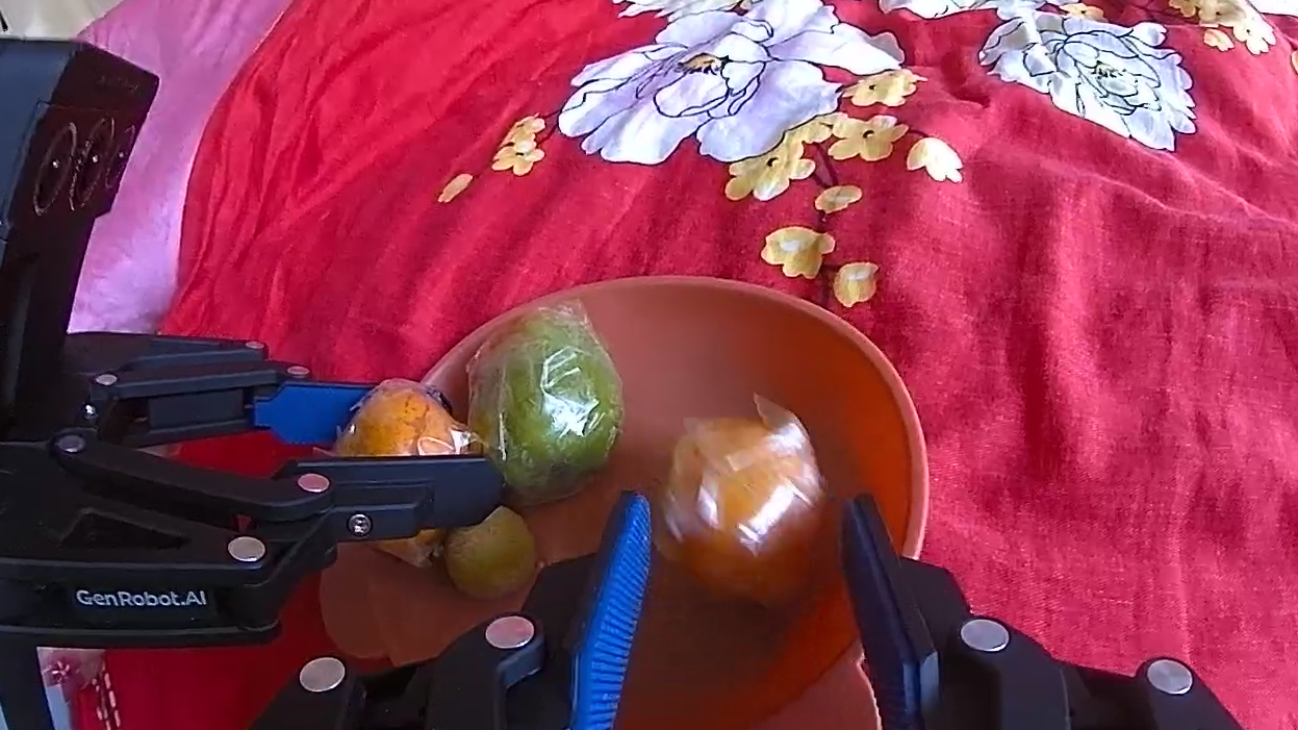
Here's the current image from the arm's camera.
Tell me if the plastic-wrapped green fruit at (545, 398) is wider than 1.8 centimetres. yes
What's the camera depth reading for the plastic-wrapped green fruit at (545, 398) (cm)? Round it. 15
